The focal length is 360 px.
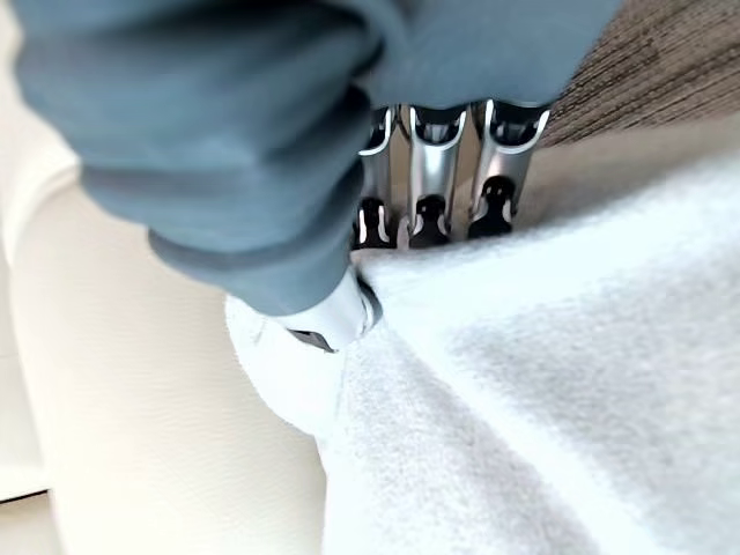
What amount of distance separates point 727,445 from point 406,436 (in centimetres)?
8.3

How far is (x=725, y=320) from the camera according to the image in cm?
9.7

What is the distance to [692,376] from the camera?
0.318 feet

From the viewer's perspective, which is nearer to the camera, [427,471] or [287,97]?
[287,97]

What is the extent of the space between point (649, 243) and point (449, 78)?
0.08 metres

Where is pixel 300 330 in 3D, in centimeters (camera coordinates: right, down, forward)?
(-1.2, 0.8, 8.7)

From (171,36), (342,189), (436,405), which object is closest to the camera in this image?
(171,36)

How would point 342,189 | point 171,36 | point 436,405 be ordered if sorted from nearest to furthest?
1. point 171,36
2. point 342,189
3. point 436,405

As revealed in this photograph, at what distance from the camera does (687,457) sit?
9.4 centimetres

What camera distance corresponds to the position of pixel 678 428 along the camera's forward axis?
9.6 cm

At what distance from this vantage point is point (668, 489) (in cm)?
9.3

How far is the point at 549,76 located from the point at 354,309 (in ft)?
0.19

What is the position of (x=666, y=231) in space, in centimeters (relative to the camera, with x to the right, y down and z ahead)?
(8.6, -1.8, 9.9)

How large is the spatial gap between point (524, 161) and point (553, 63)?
0.120ft

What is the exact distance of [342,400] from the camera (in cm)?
11.1

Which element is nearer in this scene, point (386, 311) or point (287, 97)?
point (287, 97)

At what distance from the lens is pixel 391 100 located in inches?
2.85

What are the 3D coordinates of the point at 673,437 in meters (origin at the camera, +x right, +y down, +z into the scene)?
(0.085, 0.037, 0.095)

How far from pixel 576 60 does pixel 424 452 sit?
0.09 meters

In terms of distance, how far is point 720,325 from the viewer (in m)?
0.10

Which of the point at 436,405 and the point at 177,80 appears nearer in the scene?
the point at 177,80

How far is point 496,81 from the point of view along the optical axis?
0.220ft

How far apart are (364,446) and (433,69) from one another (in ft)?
0.31
